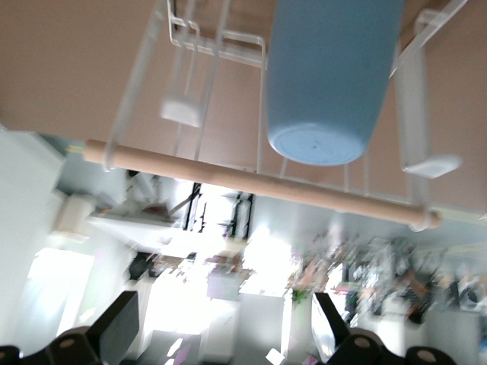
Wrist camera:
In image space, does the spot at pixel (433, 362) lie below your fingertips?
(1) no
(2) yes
(2)
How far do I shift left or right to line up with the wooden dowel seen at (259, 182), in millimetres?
Right: 19 mm.
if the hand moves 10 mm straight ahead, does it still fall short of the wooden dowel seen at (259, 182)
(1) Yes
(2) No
(1)
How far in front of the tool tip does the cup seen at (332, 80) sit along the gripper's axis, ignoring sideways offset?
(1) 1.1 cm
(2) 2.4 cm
(1)
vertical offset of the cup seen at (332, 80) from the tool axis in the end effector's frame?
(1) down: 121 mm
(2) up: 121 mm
(2)
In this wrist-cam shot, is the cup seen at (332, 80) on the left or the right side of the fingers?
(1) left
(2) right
(2)
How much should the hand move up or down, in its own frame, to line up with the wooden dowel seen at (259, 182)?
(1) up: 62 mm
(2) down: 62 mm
(1)
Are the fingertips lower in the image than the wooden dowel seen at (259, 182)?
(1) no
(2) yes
(2)
